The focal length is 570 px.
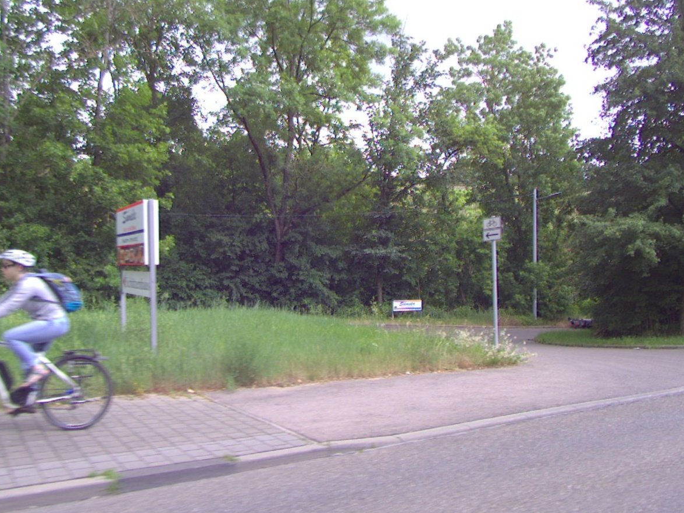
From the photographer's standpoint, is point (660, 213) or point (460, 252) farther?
point (460, 252)

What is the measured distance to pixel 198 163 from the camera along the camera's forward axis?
36.4 m

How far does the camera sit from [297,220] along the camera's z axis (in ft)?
118

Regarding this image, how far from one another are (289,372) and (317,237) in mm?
30239

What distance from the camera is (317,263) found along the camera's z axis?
37061mm

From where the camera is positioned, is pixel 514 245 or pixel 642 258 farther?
pixel 514 245

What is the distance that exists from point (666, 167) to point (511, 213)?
24.9m

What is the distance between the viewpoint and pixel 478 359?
1146 cm

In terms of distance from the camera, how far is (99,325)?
5338 millimetres

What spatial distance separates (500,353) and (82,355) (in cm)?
858

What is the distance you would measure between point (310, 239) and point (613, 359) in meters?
25.4

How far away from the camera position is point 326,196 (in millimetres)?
35278

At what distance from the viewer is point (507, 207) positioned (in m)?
42.2

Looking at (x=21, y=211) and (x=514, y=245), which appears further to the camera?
(x=514, y=245)

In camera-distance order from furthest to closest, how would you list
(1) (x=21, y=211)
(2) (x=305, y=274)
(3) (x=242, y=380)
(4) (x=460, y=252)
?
1. (4) (x=460, y=252)
2. (2) (x=305, y=274)
3. (1) (x=21, y=211)
4. (3) (x=242, y=380)

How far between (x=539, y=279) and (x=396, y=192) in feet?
35.0

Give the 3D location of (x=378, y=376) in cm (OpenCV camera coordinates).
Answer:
(55, 183, 921)

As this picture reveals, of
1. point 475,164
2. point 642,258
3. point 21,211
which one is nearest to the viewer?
point 642,258

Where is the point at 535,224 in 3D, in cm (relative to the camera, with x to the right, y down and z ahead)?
(1278, -197, 4064)

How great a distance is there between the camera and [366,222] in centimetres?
4038

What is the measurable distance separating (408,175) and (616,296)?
17321 mm

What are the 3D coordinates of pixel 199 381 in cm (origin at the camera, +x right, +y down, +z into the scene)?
(-202, 170, 788)

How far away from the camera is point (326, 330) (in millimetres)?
11424
